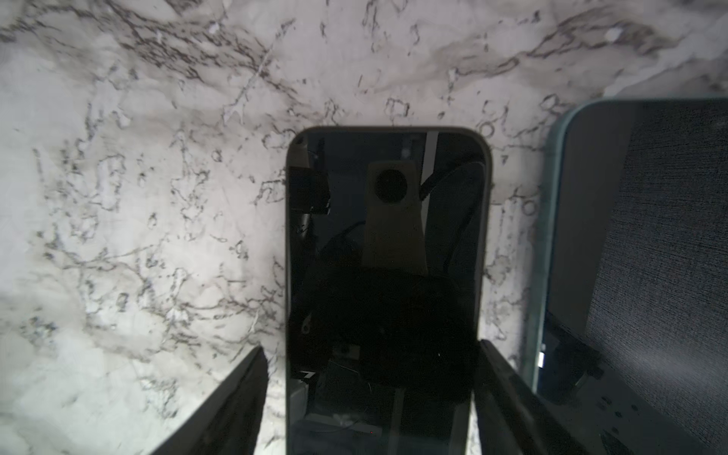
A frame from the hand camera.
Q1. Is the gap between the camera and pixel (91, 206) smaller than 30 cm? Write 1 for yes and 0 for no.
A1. 1

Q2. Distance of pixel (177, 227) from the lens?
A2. Around 11.1 cm

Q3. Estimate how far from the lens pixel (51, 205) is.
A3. Around 11.9 cm

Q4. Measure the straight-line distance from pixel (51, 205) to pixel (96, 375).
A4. Around 7.9 cm

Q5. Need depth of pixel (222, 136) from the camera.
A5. Around 10.5 cm

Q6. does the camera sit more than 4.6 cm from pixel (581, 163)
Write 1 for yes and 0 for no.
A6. 1

